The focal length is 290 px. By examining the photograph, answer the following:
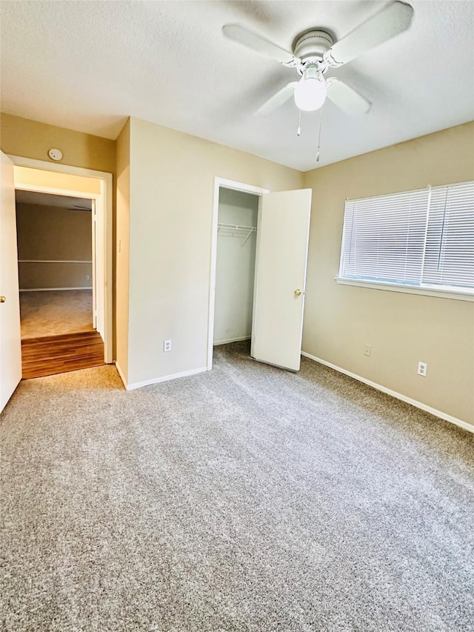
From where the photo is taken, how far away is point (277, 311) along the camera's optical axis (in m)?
3.65

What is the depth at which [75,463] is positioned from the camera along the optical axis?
6.32 feet

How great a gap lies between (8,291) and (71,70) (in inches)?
71.4

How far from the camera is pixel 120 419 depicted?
2.44m

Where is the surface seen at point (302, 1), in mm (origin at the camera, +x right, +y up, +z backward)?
(304, 1461, -1362)

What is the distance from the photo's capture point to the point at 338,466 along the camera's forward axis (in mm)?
2018

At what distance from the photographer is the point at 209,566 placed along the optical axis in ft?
4.33

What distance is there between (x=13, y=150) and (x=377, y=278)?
3.80 metres

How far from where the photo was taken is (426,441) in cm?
236

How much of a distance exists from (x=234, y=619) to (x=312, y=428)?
1484mm

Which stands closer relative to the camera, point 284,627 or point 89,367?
point 284,627

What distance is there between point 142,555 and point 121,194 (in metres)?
2.95

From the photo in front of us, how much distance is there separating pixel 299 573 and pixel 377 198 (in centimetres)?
328

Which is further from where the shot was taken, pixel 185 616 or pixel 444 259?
pixel 444 259

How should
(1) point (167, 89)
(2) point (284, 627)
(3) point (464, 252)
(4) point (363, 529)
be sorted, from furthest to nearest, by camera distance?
(3) point (464, 252) → (1) point (167, 89) → (4) point (363, 529) → (2) point (284, 627)

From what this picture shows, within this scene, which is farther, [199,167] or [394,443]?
[199,167]

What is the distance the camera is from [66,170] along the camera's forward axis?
2941 millimetres

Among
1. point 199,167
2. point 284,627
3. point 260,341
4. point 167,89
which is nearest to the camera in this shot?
point 284,627

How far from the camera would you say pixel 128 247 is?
2756 mm

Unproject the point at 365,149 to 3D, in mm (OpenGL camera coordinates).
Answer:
(1364, 1768, -3115)

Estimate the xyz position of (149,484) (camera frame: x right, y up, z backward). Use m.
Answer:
(-0.53, -1.02, -1.78)

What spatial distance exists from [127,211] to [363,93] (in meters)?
2.13

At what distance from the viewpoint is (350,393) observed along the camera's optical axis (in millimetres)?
3096
